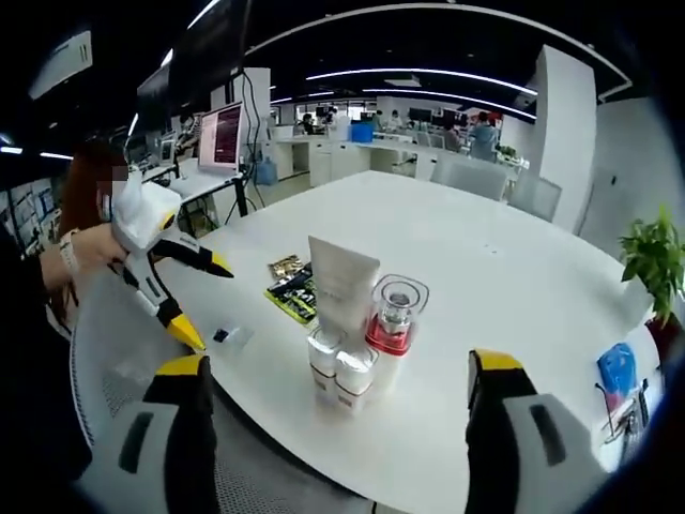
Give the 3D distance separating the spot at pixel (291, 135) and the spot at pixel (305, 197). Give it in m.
Roughly 3.206 m.
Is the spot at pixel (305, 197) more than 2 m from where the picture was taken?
No.
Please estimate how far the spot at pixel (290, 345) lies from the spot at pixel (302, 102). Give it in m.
Roughly 6.205 m.
